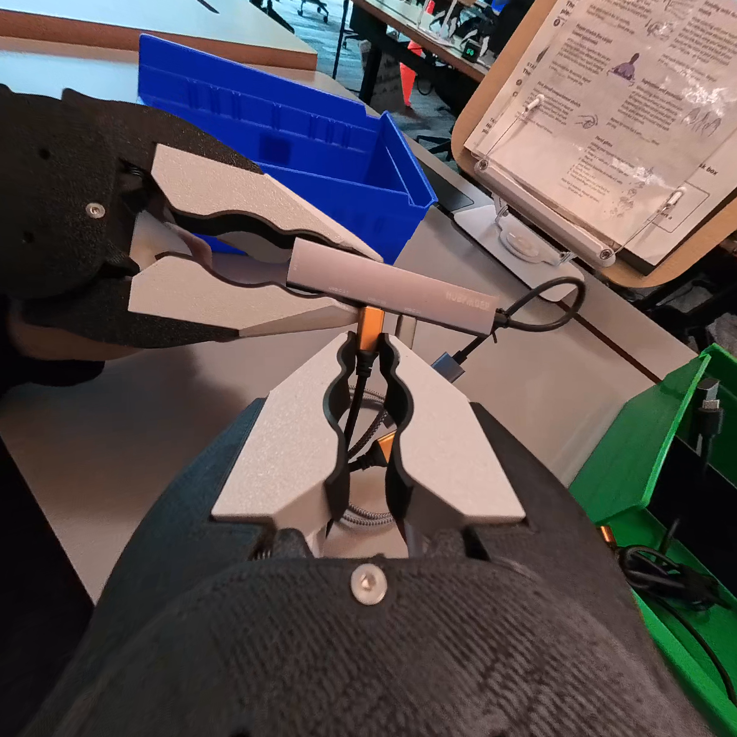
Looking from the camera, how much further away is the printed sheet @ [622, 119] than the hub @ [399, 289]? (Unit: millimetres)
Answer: 208 mm
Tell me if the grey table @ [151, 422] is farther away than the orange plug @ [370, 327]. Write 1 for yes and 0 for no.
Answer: 1
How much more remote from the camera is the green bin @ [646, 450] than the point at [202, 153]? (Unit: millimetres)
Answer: 102 mm
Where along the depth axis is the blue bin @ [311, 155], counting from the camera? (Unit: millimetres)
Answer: 432 mm
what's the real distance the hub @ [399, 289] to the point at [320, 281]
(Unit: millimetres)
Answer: 36 mm
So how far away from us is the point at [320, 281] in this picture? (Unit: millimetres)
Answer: 138 mm
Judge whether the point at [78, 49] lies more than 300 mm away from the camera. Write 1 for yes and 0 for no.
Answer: 1
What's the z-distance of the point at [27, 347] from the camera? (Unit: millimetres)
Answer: 148 mm
